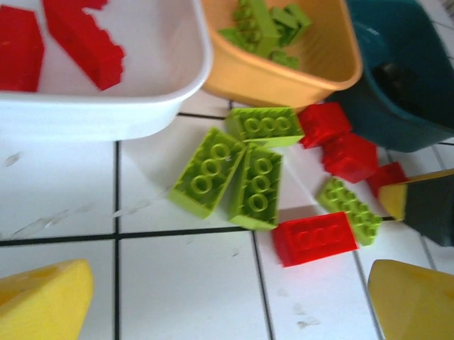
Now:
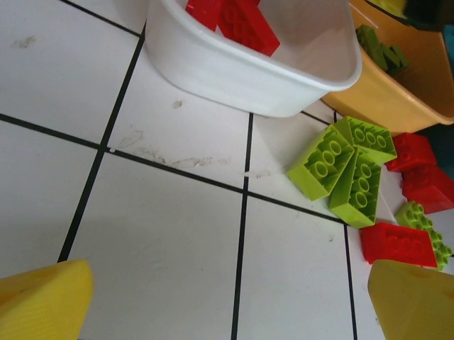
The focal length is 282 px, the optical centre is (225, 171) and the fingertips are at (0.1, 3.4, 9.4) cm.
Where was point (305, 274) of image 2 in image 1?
[205, 305]
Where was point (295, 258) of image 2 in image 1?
[190, 291]
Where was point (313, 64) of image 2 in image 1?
[178, 60]
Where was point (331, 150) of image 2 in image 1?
[215, 156]
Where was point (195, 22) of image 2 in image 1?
out of view
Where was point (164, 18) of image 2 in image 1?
out of view
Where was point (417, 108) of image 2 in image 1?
[302, 82]
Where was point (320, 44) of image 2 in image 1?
[180, 36]
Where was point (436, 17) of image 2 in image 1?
out of view
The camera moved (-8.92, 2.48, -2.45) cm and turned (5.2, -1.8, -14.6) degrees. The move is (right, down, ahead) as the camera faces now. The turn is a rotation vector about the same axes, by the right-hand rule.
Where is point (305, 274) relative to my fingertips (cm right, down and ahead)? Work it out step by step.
Same point in image 1: (205, 305)
Lens distortion: small
Corrected for the turn = (205, 305) rotated by (-5.2, 1.8, 14.6) degrees = (175, 328)
Shift in x = 175 - 305 = -130 px
Pixels from centre = 175 - 225 = -50 px
Depth = (focal length * move right - pixels from centre * move ahead) / shift = (282 * (-8.92) - (-50) * (-2.45)) / (-130) = (-2515.44 - 122.5) / (-130) = -2637.94 / (-130) = 20.3 cm
Right of the camera = (x - centre x) * depth / focal length = (305 - 225) * 20.3 / 282 = 5.8 cm
Down from the camera = (y - centre y) * depth / focal length = (274 - 171) * 20.3 / 282 = 7.4 cm
Offset = (right, down, depth) - fingertips = (5.8, 7.4, 20.3) - (0.1, 3.4, 9.4) = (5.7, 4.0, 10.9) cm
Would the fingertips close on that exact spot? no
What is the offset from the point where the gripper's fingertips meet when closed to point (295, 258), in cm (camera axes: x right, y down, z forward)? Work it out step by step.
Same point in image 1: (190, 291)
Lens distortion: small
Corrected for the turn = (190, 291) rotated by (-5.2, 1.8, 14.6) degrees = (164, 309)
Shift in x = 164 - 295 = -131 px
Pixels from centre = 164 - 225 = -61 px
Depth = (focal length * move right - pixels from centre * move ahead) / shift = (282 * (-8.92) - (-61) * (-2.45)) / (-131) = (-2515.44 - 149.45) / (-131) = -2664.89 / (-131) = 20.3 cm
Right of the camera = (x - centre x) * depth / focal length = (295 - 225) * 20.3 / 282 = 5.0 cm
Down from the camera = (y - centre y) * depth / focal length = (258 - 171) * 20.3 / 282 = 6.3 cm
Offset = (right, down, depth) - fingertips = (5.0, 6.3, 20.3) - (0.1, 3.4, 9.4) = (4.9, 2.9, 10.9) cm
Would the fingertips close on that exact spot? no
